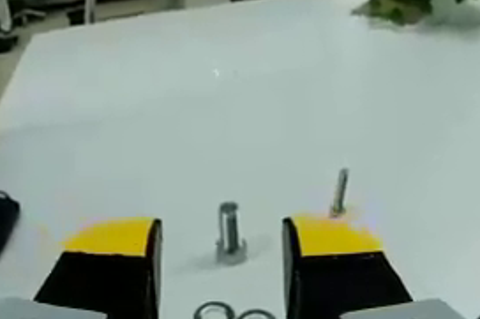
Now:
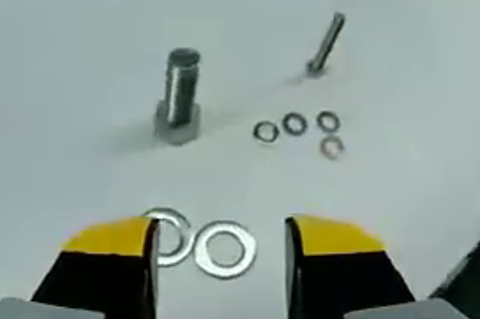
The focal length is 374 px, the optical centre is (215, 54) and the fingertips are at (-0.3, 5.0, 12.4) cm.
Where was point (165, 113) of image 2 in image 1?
[221, 244]
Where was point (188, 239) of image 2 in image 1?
out of view
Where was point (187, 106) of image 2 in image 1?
[235, 239]
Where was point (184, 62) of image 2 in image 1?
[228, 210]
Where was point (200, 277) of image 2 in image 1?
out of view
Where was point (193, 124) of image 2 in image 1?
[241, 251]
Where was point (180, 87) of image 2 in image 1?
[228, 226]
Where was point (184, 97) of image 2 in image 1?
[232, 233]
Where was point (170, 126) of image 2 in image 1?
[225, 252]
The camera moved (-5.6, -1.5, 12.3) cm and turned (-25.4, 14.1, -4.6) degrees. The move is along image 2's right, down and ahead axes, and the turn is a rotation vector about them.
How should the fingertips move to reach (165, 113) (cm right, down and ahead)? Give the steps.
In image 1: (221, 244)
Lens distortion: too large to triangulate
Estimated depth: about 23.5 cm
Right of the camera = (x - centre x) * depth / focal length = (165 - 215) * 23.5 / 374 = -3.1 cm
Down from the camera = (y - centre y) * depth / focal length = (113 - 54) * 23.5 / 374 = 3.7 cm
Offset = (right, down, depth) - fingertips = (-3.1, 3.7, 23.5) - (-0.3, 5.0, 12.4) = (-2.8, -1.3, 11.1) cm
Between the fingers? no
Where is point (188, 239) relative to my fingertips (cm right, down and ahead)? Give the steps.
In image 1: out of view, so can't triangulate
Estimated depth: about 20.0 cm
Right of the camera: about -1.6 cm
Down from the camera: about 10.9 cm
Offset = (right, down, depth) - fingertips = (-1.6, 10.9, 20.0) - (-0.3, 5.0, 12.4) = (-1.3, 5.9, 7.6) cm
Between the fingers? no
